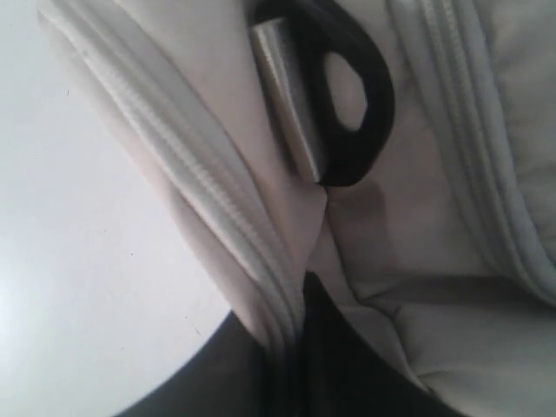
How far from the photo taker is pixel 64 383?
339mm

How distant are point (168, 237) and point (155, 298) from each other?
4.7 centimetres

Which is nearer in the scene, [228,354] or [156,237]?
[228,354]

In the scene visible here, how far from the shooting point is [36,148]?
343 millimetres

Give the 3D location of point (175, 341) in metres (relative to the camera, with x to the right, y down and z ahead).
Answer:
(-0.075, 0.113, 0.319)

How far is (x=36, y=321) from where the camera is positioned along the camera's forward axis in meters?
0.34

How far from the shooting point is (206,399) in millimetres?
63

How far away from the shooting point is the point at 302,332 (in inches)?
3.50

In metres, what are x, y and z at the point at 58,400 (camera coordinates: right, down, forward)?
(-0.172, 0.166, 0.341)

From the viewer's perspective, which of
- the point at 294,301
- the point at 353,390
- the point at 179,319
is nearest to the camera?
the point at 353,390

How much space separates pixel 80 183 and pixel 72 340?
0.12m

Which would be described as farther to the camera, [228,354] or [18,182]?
[18,182]

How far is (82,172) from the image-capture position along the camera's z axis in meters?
0.33

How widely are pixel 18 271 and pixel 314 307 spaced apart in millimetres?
336

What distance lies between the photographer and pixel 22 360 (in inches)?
13.70

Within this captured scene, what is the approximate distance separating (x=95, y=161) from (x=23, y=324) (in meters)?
0.15

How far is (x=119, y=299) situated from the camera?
1.078 ft
